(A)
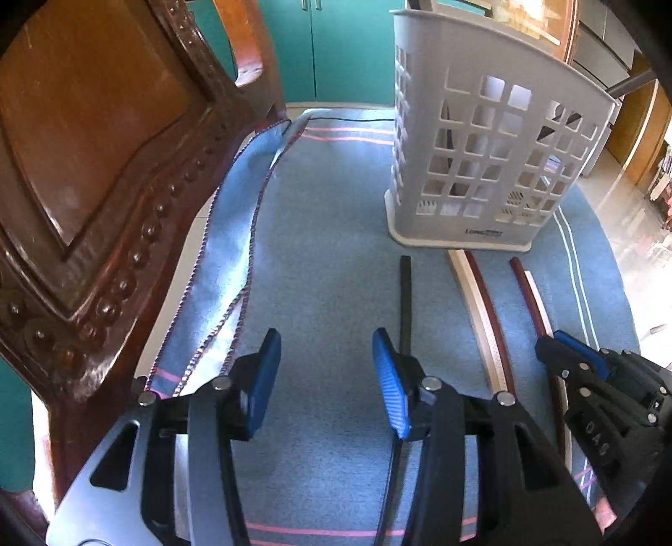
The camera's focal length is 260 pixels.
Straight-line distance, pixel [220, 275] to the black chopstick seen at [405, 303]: 12.9 cm.
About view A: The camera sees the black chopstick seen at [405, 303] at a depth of 15.9 cm.
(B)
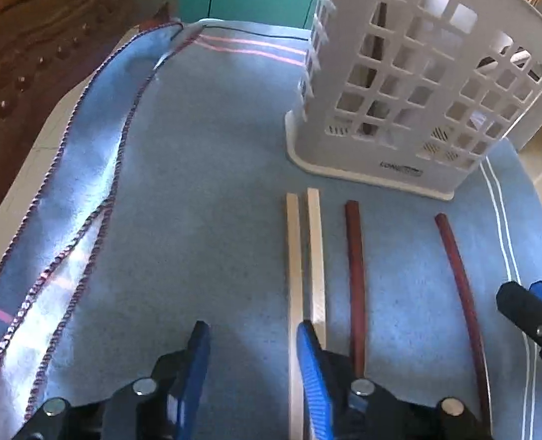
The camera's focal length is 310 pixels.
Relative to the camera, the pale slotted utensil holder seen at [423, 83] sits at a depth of 13.5 cm.
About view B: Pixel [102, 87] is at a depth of 17.9 cm.
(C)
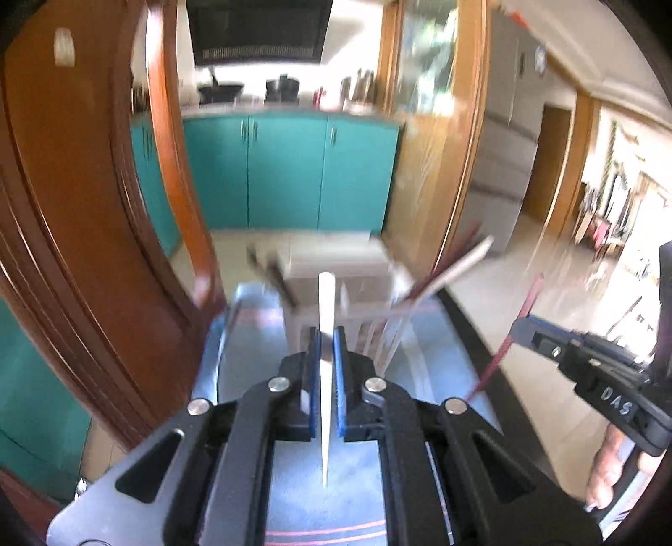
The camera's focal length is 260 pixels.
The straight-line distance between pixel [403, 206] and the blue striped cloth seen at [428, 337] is 114.9 cm.
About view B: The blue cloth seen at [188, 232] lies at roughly 14.3 cm from the camera.
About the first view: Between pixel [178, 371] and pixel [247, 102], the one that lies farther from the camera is pixel [247, 102].
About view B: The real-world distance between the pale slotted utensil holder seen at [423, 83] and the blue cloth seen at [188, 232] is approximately 14.3 cm.
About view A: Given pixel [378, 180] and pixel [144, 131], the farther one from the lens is pixel [378, 180].
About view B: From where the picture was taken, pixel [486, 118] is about 14.6 cm away.
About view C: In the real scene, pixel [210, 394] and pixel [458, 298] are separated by 132.2 cm, point to point.
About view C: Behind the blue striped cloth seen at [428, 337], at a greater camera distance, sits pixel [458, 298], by 86.9 cm.
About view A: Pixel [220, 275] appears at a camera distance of 17.5 cm.
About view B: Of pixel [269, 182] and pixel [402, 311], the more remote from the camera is pixel [269, 182].
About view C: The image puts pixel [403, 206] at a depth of 141.5 cm.
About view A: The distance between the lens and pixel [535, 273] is 16.4 cm.
